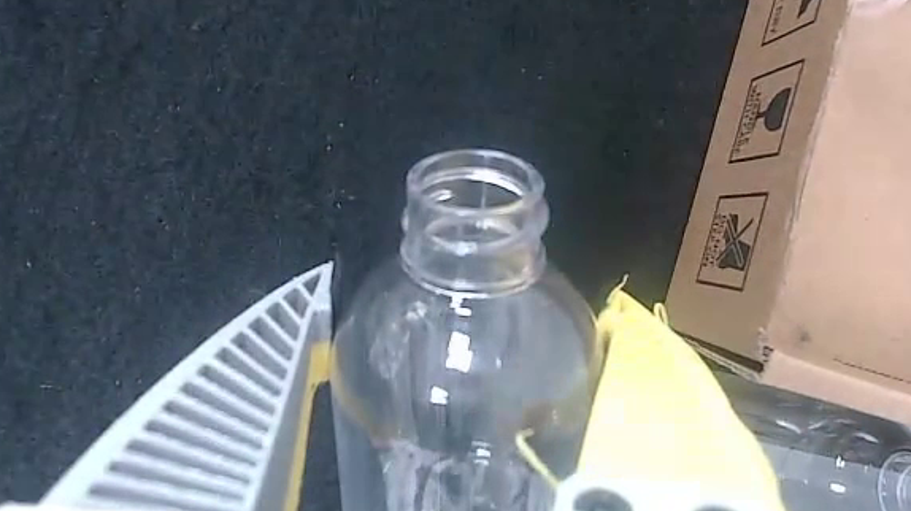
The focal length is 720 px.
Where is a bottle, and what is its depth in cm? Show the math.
Location: (465, 345)
Endpoints: (334, 362), (599, 362)
Size in the image = 599 - 334 = 265 px
True size ≈ 4.2 cm
Distance from the camera = focal length * true size / size in the image = 720 * 4.2 / 265 = 11.4 cm
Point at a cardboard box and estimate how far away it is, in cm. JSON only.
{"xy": [814, 278], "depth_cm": 19.8}
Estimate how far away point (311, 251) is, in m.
0.187
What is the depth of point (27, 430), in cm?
17.9
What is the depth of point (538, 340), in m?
0.108
